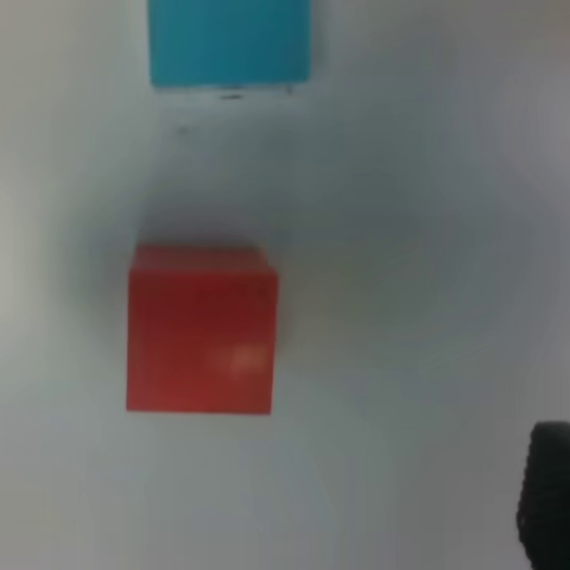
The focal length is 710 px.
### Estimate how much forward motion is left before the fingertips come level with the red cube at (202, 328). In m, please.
0.079 m or so.

